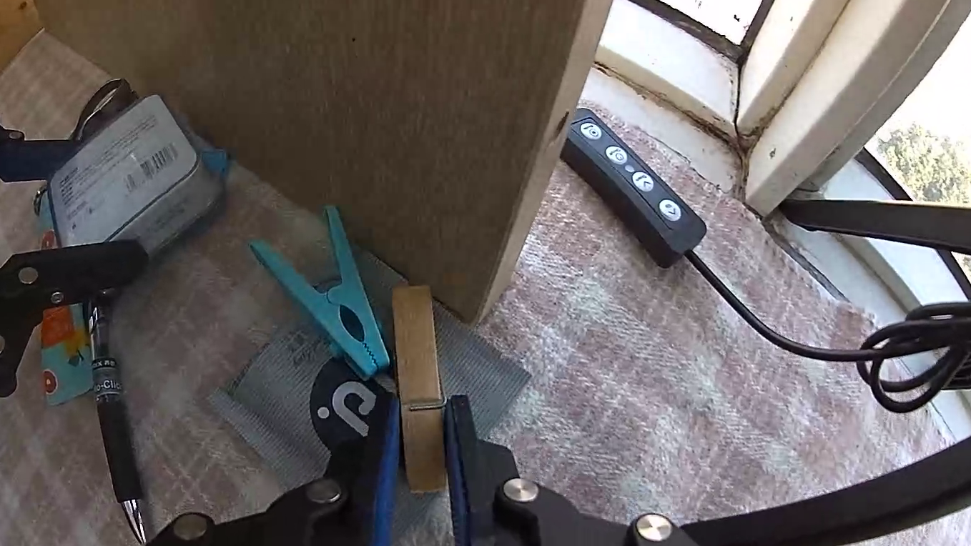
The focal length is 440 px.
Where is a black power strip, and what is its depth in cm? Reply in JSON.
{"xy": [635, 186], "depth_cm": 13.3}
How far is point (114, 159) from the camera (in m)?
0.136
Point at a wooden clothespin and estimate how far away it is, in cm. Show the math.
Pixel: (416, 374)
Edges: (409, 284), (430, 492)
Apparent size = sqrt((430 - 409)**2 + (492 - 284)**2) = 209 px
True size ~ 5.9 cm
Distance from the camera = focal length * true size / apparent size = 440 * 5.9 / 209 = 12.4 cm
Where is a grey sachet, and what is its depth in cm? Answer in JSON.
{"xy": [314, 409], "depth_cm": 12.5}
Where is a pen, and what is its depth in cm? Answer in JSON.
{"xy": [113, 422], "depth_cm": 12.6}
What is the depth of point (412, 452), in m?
0.114
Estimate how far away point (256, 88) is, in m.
0.115
